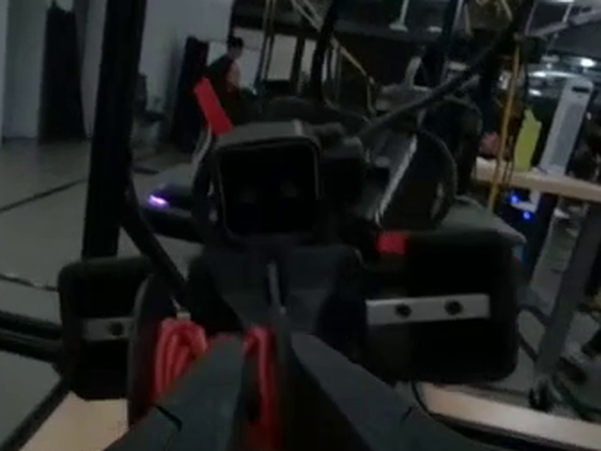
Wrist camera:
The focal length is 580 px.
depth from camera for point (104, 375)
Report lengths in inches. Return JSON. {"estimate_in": 9.5}
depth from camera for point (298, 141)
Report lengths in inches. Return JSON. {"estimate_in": 10.0}
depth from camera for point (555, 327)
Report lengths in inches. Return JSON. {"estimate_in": 110.5}
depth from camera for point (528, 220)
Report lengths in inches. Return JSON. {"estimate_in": 136.8}
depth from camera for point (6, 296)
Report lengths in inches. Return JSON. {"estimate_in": 107.2}
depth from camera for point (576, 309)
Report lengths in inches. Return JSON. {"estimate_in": 117.4}
